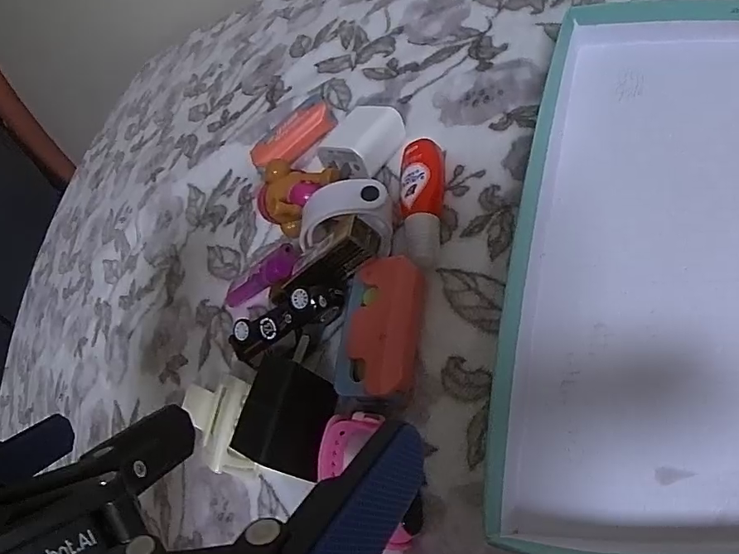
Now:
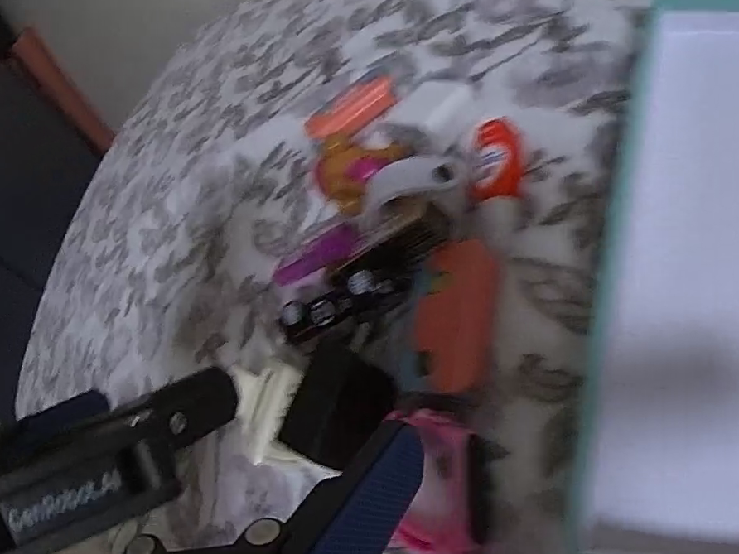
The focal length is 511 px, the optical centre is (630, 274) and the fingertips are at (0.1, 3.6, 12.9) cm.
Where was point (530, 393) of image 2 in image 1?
[454, 393]
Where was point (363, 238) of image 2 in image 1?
[302, 257]
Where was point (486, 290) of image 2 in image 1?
[412, 300]
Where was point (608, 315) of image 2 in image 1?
[520, 317]
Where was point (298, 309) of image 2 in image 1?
[247, 326]
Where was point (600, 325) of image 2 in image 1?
[510, 327]
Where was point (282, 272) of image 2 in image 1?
[233, 294]
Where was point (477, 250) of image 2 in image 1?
[403, 263]
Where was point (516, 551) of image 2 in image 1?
[445, 541]
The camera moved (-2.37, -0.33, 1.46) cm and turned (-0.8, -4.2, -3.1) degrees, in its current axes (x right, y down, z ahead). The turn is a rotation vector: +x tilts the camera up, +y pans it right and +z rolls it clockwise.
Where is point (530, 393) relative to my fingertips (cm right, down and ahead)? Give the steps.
Same point in image 1: (454, 393)
Lens distortion: too large to triangulate
Depth by eye: about 20.5 cm
Right of the camera: about -4.1 cm
Down from the camera: about 4.9 cm
Offset = (right, down, depth) - fingertips = (-4.1, 4.9, 20.5) - (0.1, 3.6, 12.9) = (-4.2, 1.3, 7.6) cm
Between the fingers? no
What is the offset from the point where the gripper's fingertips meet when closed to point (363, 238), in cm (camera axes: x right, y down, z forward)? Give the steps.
Same point in image 1: (302, 257)
Lens distortion: too large to triangulate
Depth by eye: about 22.3 cm
Right of the camera: about -12.9 cm
Down from the camera: about -1.8 cm
Offset = (right, down, depth) - fingertips = (-12.9, -1.8, 22.3) - (0.1, 3.6, 12.9) = (-13.0, -5.4, 9.4) cm
Between the fingers? no
